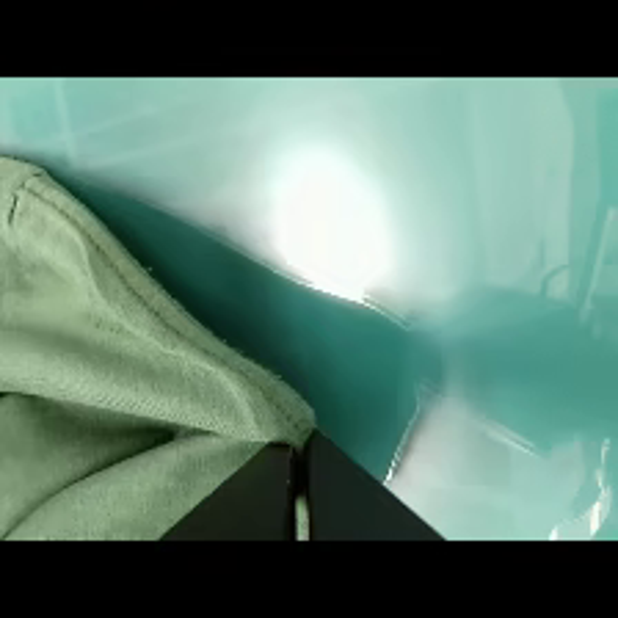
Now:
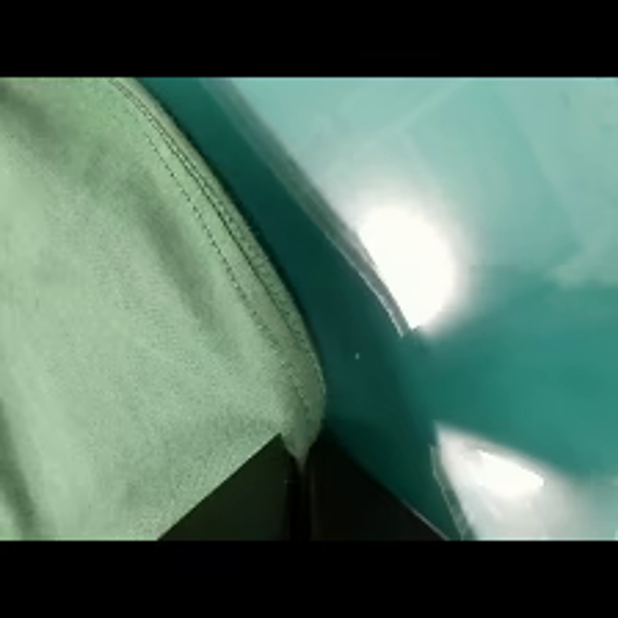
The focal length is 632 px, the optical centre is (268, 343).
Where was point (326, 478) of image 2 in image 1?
on the gripper
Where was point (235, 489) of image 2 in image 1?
on the gripper
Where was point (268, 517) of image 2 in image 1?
on the gripper
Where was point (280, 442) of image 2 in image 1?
on the gripper
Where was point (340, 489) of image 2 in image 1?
on the gripper
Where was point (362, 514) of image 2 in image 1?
on the gripper
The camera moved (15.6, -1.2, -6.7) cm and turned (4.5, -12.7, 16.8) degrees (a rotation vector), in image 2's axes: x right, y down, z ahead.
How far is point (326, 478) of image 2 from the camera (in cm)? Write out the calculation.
Match in image 1: it moves with the camera, so can't triangulate
Depth by eye: about 13.1 cm
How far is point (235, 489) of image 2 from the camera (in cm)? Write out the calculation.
Match in image 1: it moves with the camera, so can't triangulate
Depth by eye: about 12.5 cm
